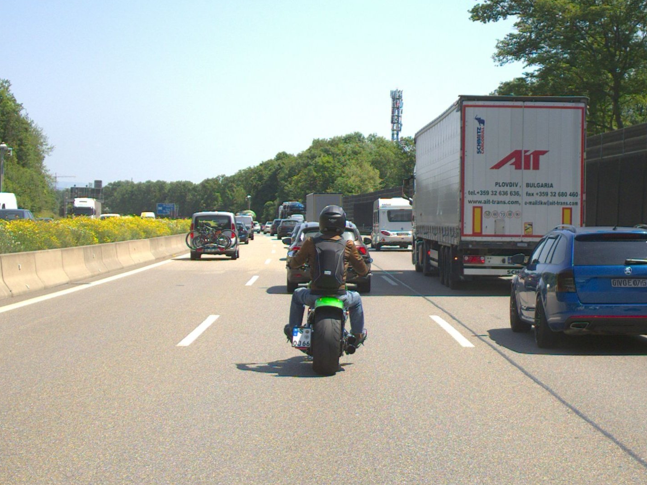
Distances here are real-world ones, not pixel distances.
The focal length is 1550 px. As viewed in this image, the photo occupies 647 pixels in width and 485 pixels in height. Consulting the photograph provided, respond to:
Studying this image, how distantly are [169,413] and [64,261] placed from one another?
76.8 feet

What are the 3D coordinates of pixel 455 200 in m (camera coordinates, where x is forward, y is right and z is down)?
(35.96, 3.08, -0.97)

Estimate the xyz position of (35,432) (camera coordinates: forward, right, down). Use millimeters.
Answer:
(11068, -2047, 1345)

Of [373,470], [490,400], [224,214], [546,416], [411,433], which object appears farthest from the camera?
[224,214]

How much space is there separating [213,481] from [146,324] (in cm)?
1343

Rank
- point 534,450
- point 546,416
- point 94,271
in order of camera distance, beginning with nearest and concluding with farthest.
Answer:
point 534,450
point 546,416
point 94,271

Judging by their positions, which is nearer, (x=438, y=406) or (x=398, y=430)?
(x=398, y=430)

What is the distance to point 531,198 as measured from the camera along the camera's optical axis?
30885mm

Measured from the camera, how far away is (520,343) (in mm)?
19296

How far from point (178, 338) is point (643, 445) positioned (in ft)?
32.4

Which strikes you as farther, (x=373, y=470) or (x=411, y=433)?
(x=411, y=433)

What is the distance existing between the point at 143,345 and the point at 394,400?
20.8ft

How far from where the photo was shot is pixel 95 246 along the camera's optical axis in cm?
4011

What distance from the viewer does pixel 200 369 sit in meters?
15.7

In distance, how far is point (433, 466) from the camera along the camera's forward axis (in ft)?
31.5

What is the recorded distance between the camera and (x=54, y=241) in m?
36.6

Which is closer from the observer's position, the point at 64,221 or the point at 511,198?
the point at 511,198

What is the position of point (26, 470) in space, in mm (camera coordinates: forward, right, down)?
(9518, -1813, 1383)

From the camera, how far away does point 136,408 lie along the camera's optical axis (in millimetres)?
12549

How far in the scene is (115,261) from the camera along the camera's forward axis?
142 ft

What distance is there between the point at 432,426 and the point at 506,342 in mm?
8084

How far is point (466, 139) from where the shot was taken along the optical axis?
33.3 m

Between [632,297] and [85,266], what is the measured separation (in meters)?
22.8
